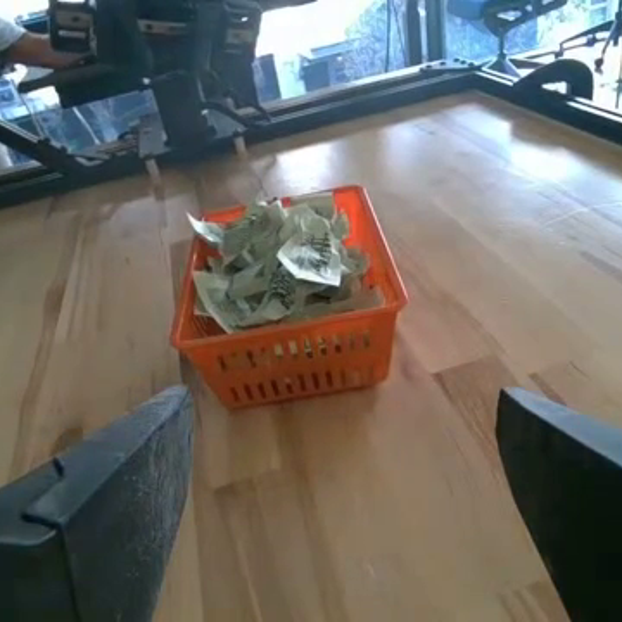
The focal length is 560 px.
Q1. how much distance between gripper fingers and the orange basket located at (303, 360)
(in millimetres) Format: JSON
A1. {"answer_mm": 172}

